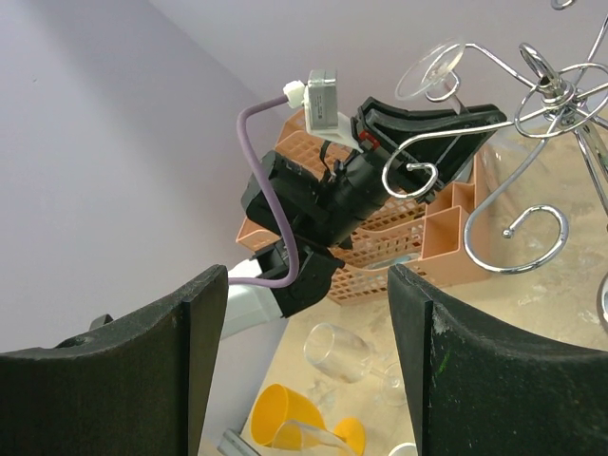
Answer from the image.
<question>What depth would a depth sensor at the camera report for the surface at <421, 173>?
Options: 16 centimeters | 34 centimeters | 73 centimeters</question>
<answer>34 centimeters</answer>
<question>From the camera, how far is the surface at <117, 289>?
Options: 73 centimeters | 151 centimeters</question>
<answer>73 centimeters</answer>
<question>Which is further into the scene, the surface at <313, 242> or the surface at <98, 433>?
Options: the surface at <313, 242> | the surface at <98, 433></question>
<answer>the surface at <313, 242></answer>
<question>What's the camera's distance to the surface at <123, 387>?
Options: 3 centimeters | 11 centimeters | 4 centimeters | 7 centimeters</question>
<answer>7 centimeters</answer>
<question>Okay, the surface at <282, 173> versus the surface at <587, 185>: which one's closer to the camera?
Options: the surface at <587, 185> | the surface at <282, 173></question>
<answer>the surface at <282, 173></answer>
